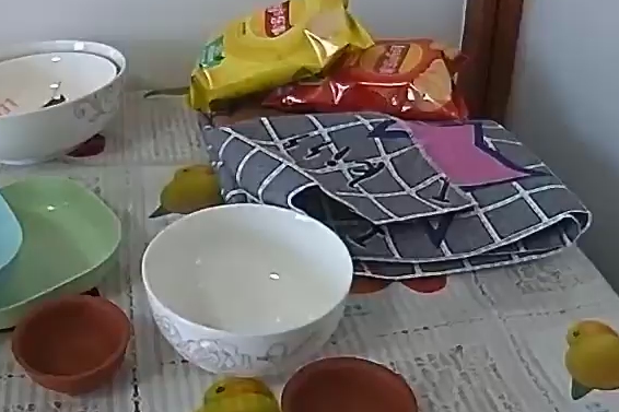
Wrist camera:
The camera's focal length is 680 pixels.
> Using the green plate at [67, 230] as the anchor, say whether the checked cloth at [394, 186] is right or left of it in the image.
Right.
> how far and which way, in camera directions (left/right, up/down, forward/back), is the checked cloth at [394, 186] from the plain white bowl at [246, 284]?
Right by 0.113 meters, up by 0.076 meters and forward by 0.090 meters.
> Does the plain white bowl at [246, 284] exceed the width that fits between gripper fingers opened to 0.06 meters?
Yes.
